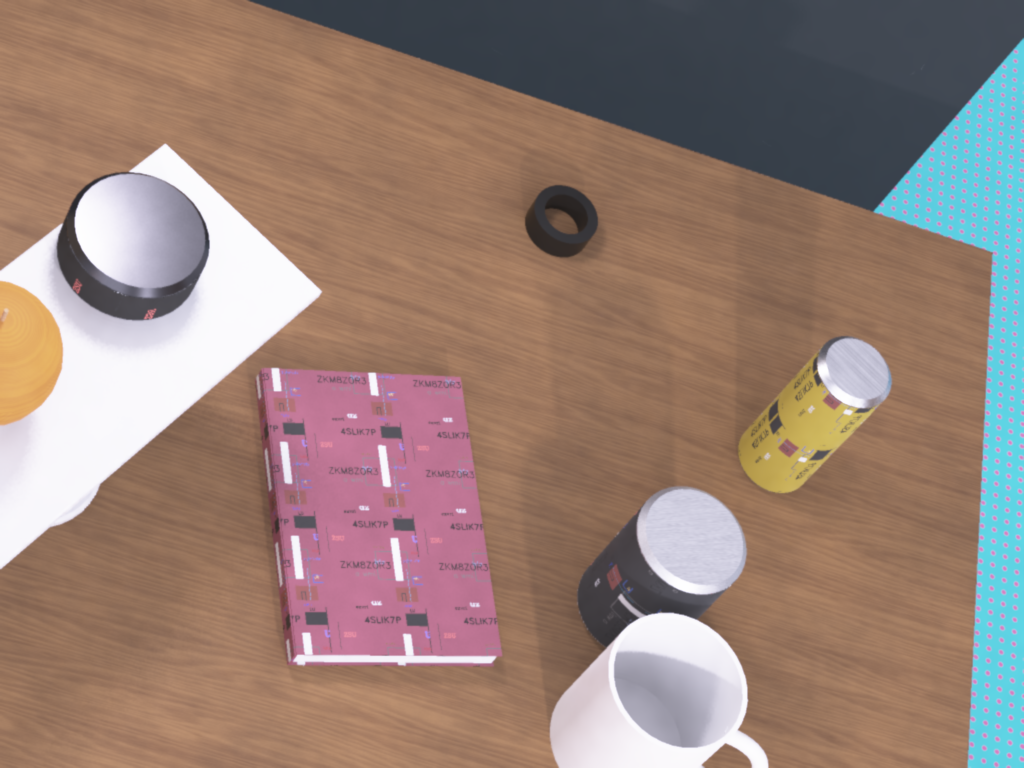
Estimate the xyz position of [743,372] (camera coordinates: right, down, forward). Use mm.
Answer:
(161, -8, 2009)

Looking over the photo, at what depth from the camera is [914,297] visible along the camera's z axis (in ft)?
6.880

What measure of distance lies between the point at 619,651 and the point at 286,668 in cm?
20.8

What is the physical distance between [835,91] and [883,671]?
1.918 ft

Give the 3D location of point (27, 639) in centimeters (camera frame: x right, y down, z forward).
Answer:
(-28.9, 15.3, 172.5)

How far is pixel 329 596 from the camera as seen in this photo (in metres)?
1.791

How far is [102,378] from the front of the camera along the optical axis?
1659mm

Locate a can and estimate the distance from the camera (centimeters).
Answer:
(133, 246), 166.7 centimeters

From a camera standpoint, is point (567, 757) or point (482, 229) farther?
point (482, 229)

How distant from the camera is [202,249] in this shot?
168.2cm

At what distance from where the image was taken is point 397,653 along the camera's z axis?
1.789 m

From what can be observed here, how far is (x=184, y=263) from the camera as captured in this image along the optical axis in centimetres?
167.3

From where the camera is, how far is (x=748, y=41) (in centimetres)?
229.1

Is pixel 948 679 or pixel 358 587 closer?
pixel 358 587

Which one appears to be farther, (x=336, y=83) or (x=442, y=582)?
(x=336, y=83)

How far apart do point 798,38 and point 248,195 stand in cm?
55.1

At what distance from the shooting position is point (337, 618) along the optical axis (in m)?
1.786

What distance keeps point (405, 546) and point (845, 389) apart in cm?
30.1
